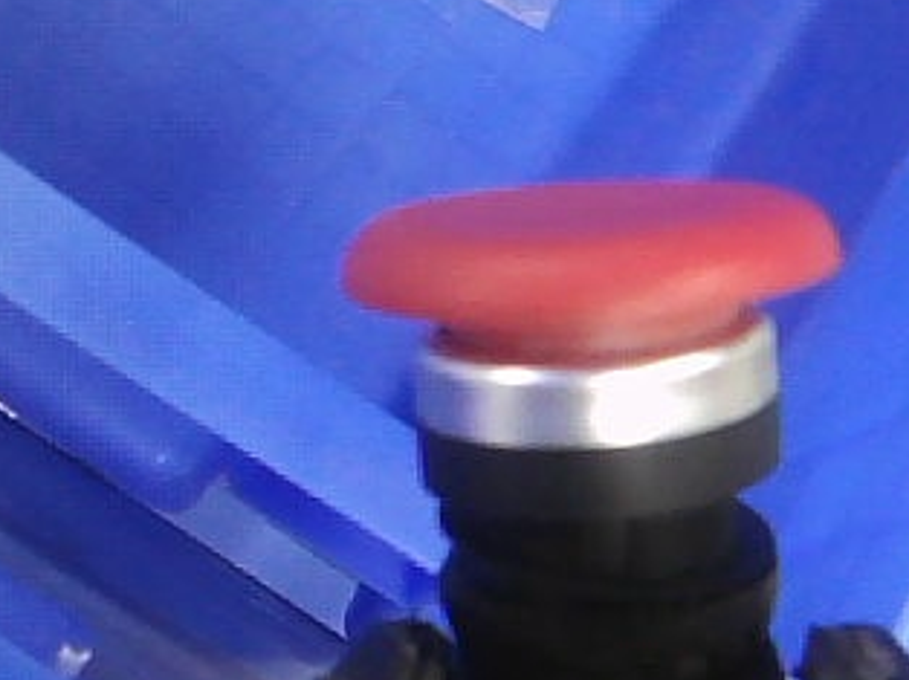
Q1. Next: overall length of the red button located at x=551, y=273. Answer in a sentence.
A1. The physical length of the red button located at x=551, y=273 comes to roughly 40 mm.

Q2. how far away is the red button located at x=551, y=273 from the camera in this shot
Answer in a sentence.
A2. The depth of the red button located at x=551, y=273 is 106 mm.

